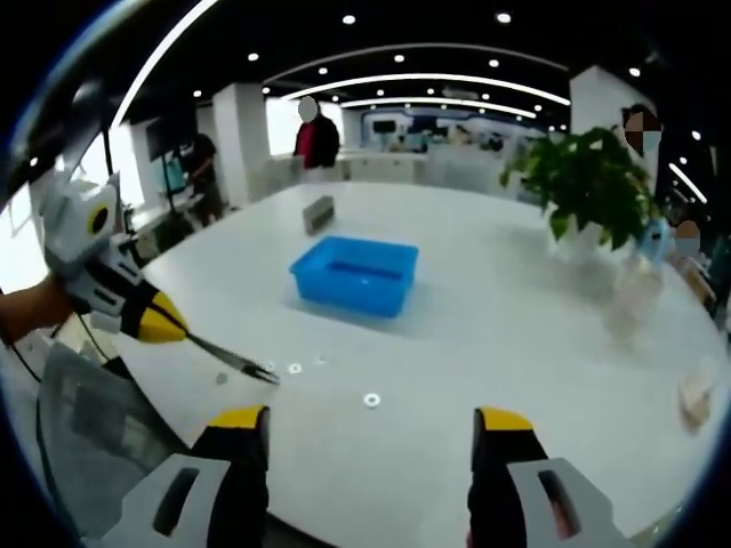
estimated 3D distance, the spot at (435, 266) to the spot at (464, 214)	36.3 centimetres.
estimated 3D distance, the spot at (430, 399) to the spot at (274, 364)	18.4 centimetres.
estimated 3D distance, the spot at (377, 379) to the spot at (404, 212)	55.8 centimetres.
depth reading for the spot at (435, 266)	43.5 centimetres.
